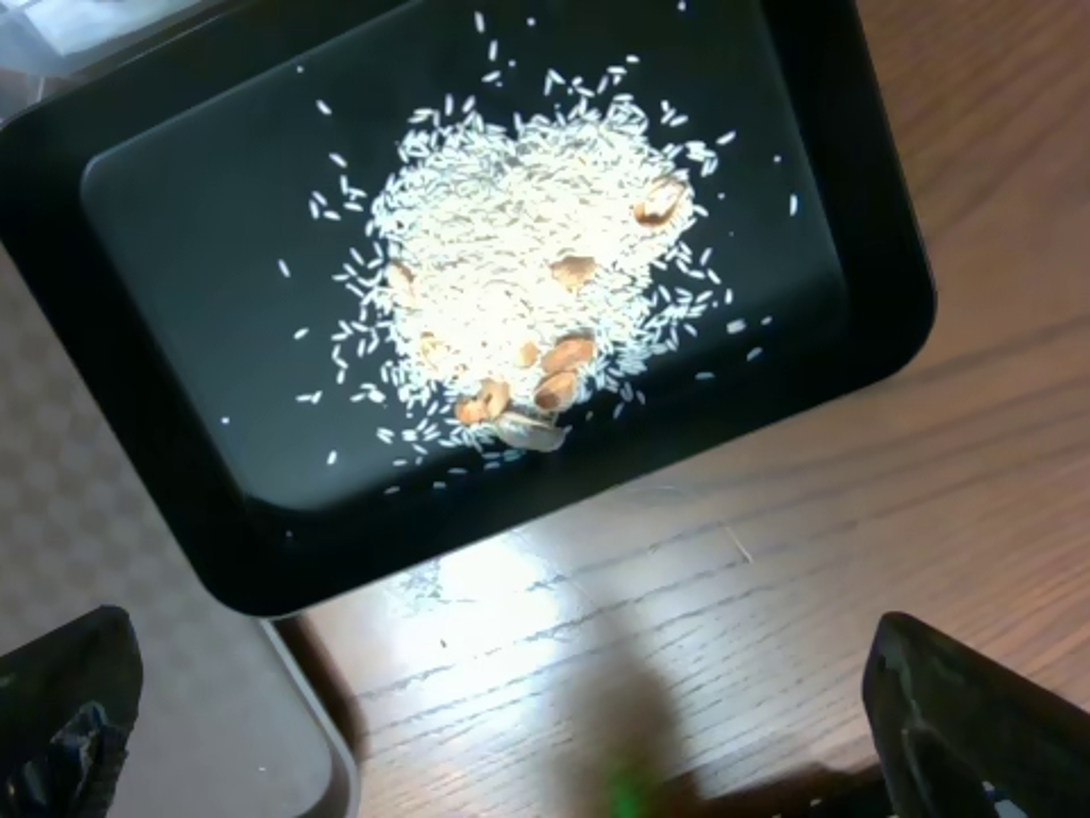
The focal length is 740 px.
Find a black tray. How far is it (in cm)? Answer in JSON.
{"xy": [153, 173], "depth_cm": 26.4}
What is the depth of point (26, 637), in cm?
31.5
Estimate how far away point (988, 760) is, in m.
0.064
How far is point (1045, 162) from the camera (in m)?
0.265
